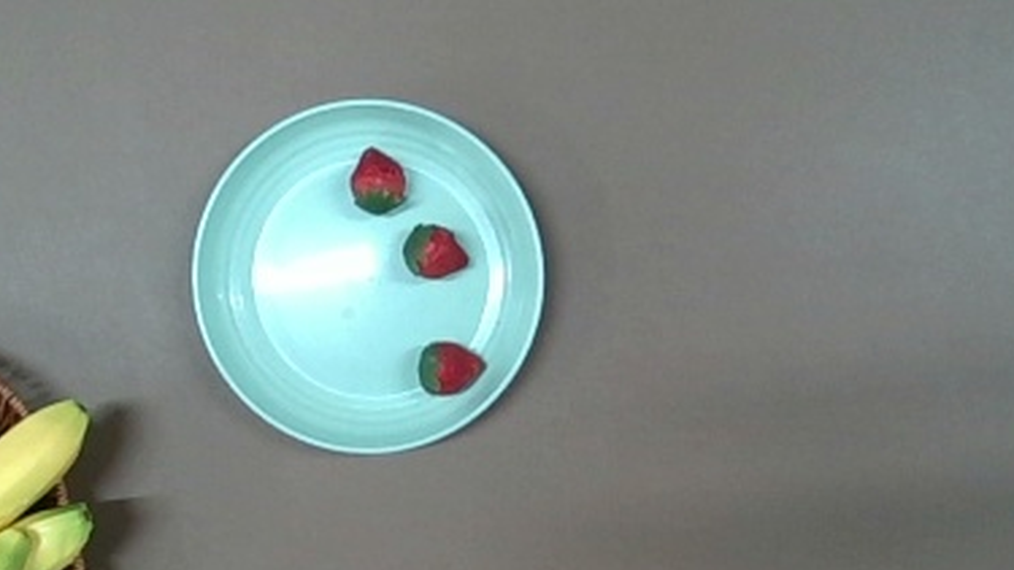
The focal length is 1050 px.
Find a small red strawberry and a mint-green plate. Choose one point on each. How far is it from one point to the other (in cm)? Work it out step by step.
Small red strawberry: at (377, 179), depth ≈ 58.2 cm
Mint-green plate: at (317, 320), depth ≈ 61.0 cm
Gap across the image ≈ 8.4 cm
Depth gap = 61.0 - 58.2 = 2.8 cm
Straight-line distance = √(gap across the image² + depth gap²) = √(8.4² + 2.8²) = 8.9 cm
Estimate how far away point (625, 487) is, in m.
0.619
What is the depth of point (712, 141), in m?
0.603
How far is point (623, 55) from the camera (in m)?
0.601
